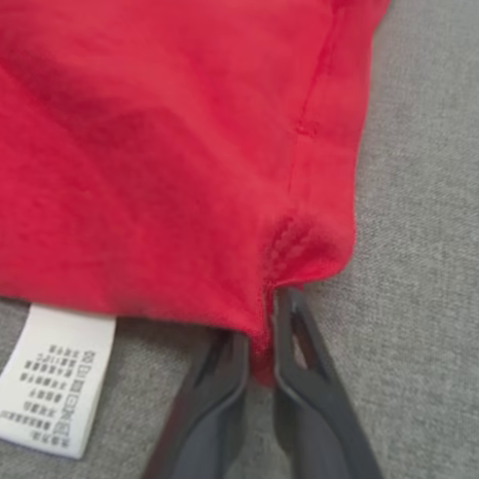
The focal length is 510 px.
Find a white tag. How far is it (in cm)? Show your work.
Position in the image: (36, 413)
Edge pixels: (26, 445), (62, 310)
Span in the image = sqrt((62 - 26)^2 + (445 - 310)^2) = 140 px
Actual span ≈ 2.9 cm
Distance = focal length * actual span / span in the image = 510 * 2.9 / 140 = 10.6 cm
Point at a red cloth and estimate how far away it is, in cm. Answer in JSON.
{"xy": [19, 62], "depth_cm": 14.2}
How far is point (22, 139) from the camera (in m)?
0.136
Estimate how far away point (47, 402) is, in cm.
10.9
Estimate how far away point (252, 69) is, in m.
0.141
